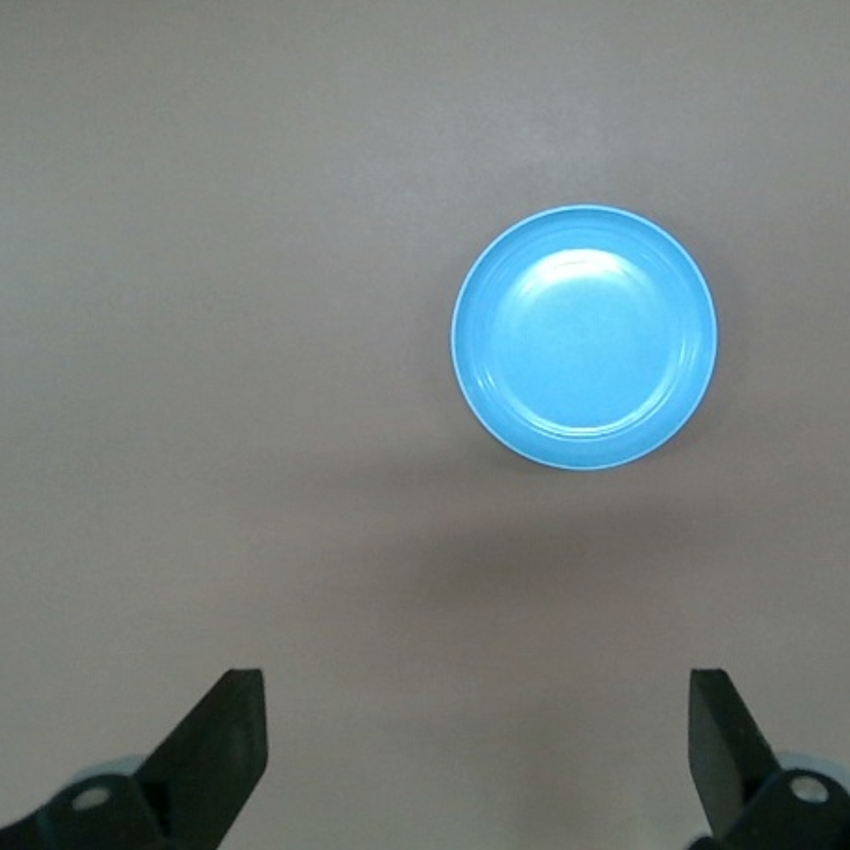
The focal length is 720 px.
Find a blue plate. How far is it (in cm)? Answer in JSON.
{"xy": [583, 318], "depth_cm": 55.3}
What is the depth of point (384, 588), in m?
0.599
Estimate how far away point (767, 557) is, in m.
0.591
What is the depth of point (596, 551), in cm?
59.1
